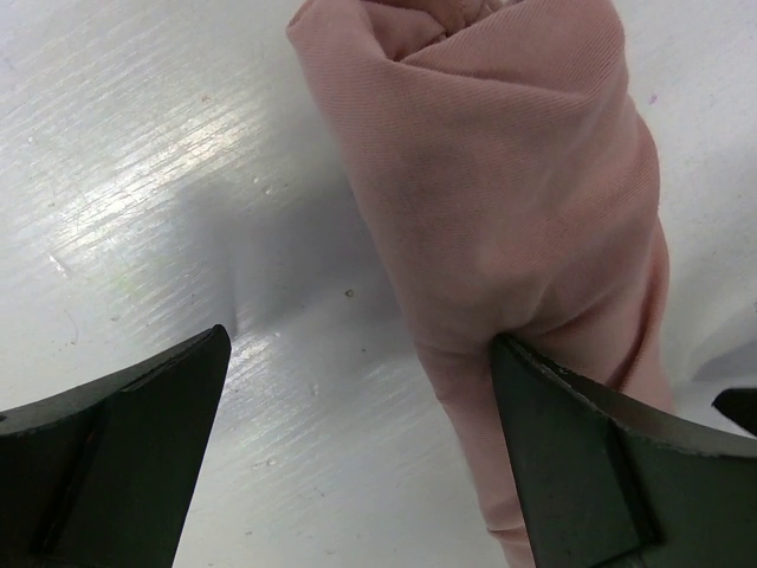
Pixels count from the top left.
fingertip-to-pink cloth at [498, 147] lateral offset: right 0.036 m
the pink cloth forward separation from the jaw tips along the tool axis: 0.021 m
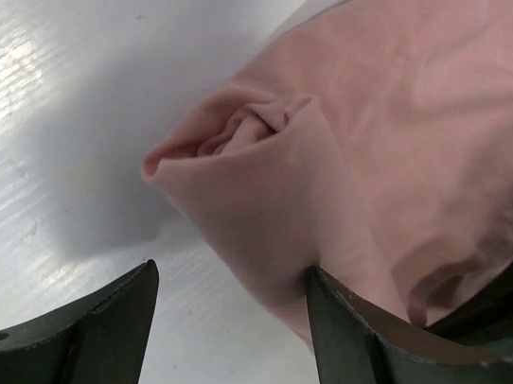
fingertip-to-pink cloth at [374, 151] lateral offset: right 0.067 m
the pink cloth forward separation from the jaw tips along the tool axis: 0.061 m
